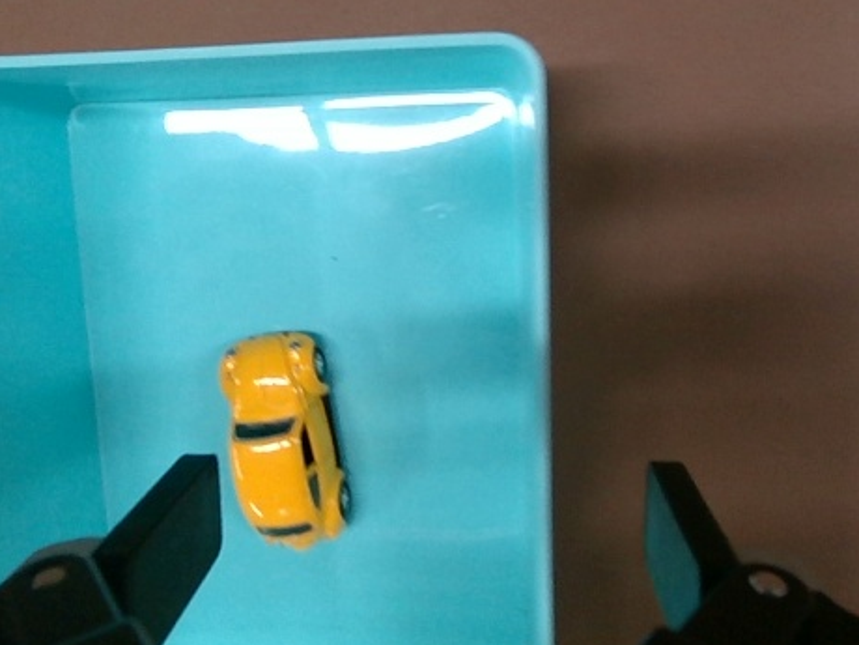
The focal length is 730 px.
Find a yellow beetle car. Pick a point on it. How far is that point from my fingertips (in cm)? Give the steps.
Where the fingertips would meet: at (434, 502), depth: about 16.4 cm
Yellow beetle car: at (290, 477), depth: about 32.6 cm
Ahead = object depth - fingertip depth = 32.6 - 16.4 = 16.2 cm
Right of the fingertips: about -7.6 cm
Down from the fingertips: about 5.0 cm
Straight-line distance = sqrt(ahead^2 + right^2 + down^2) = sqrt(16.2^2 + (-7.6)^2 + 5.0^2) = 18.6 cm
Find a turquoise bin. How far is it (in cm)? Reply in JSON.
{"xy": [98, 215], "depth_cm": 35.9}
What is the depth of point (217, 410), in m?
0.367
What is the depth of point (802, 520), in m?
0.350
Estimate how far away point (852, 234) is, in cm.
33.2
